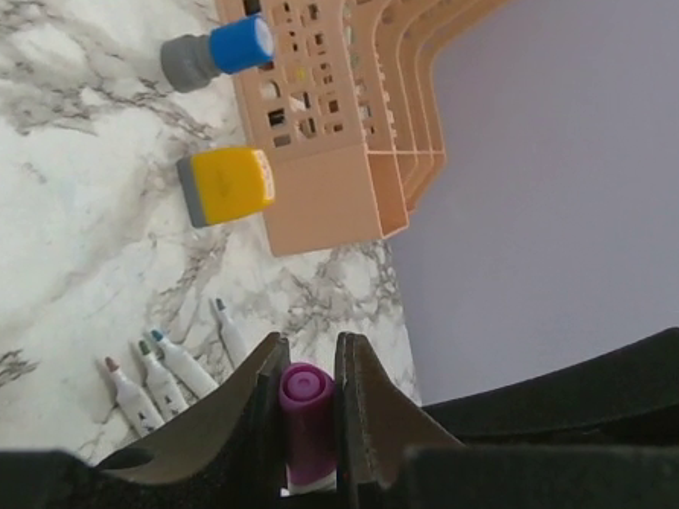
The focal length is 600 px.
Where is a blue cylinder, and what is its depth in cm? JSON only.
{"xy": [239, 46], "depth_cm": 34.4}
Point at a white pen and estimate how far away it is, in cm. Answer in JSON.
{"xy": [134, 404], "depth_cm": 28.6}
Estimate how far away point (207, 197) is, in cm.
35.6
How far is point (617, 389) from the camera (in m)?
0.146
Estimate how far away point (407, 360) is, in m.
0.752
